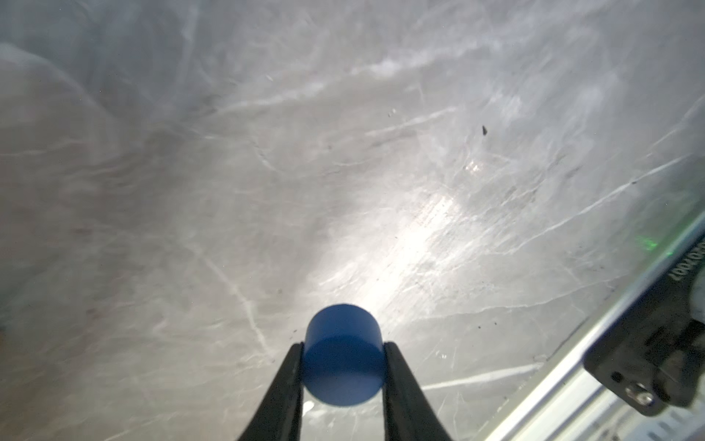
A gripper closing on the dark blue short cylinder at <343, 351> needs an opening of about 2.7 cm.
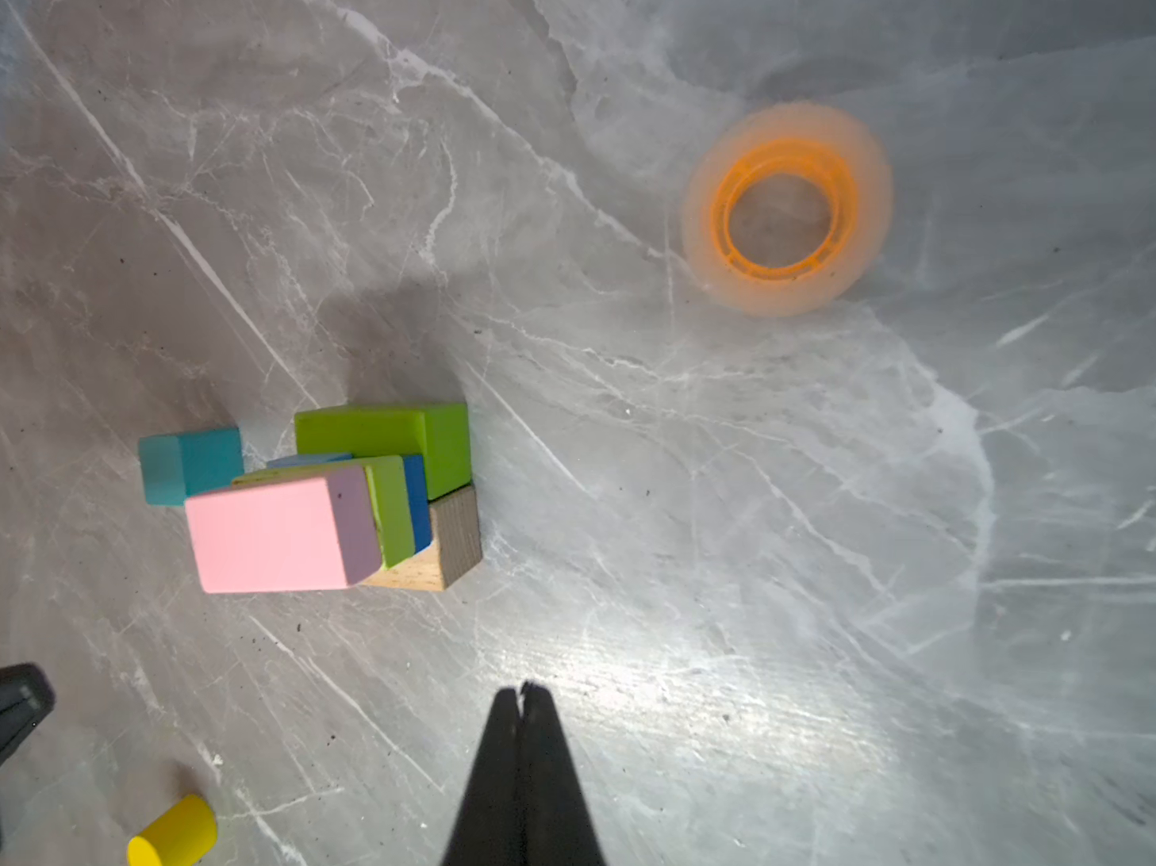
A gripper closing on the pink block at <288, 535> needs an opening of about 2.9 cm.
